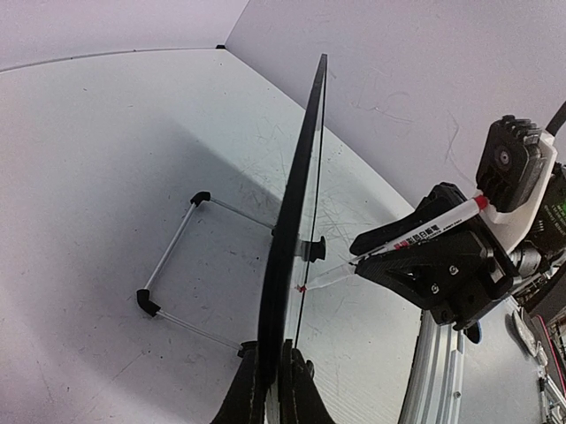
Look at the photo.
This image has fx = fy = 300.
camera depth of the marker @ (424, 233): 16 centimeters
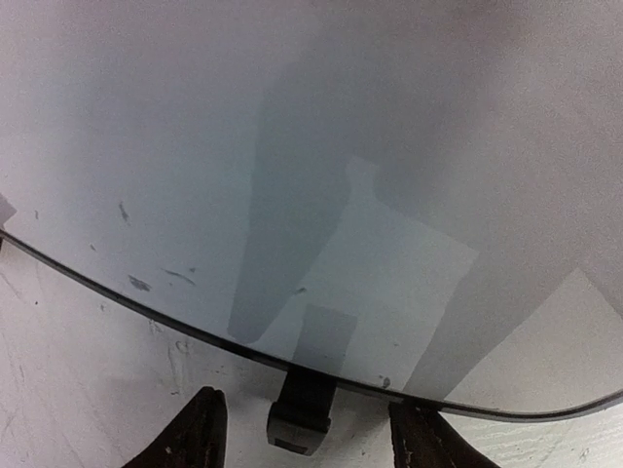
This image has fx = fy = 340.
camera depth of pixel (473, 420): 10 centimeters
